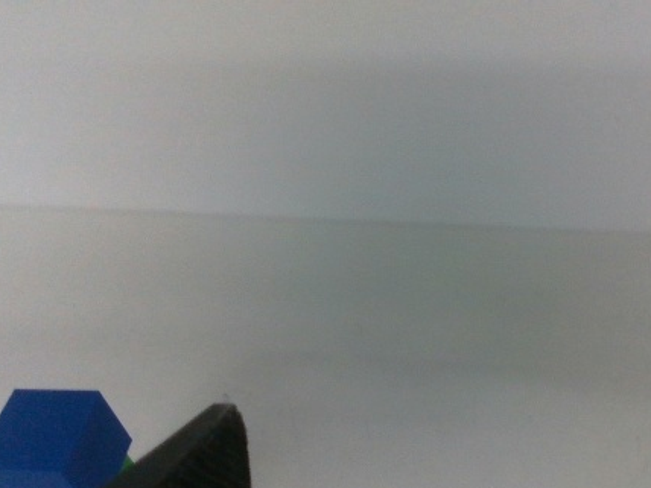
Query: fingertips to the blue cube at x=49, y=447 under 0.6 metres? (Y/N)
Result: Y.
